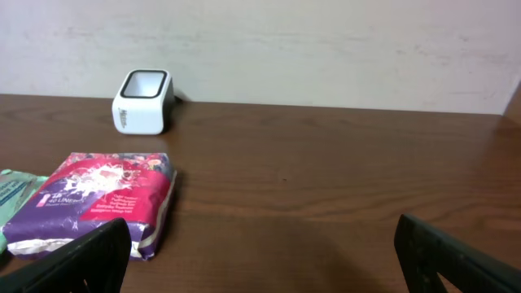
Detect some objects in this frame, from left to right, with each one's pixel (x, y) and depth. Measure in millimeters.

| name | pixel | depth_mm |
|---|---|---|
| pink and purple package | [89, 190] | 264 |
| white plastic device | [142, 105] | 445 |

